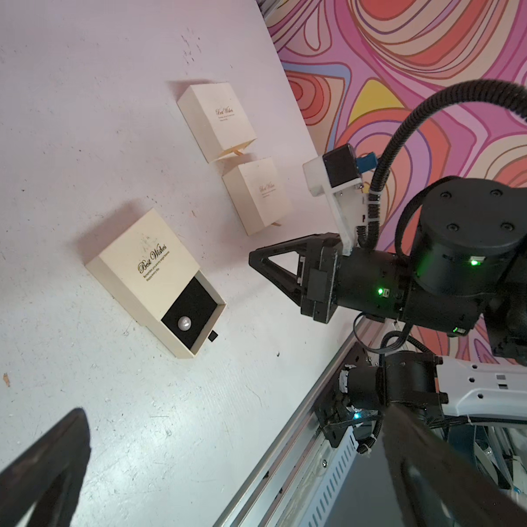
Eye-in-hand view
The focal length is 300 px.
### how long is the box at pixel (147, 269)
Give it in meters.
0.134 m.

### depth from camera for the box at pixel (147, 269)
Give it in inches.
11.1 in.

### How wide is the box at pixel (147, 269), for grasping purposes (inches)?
3.2 in.

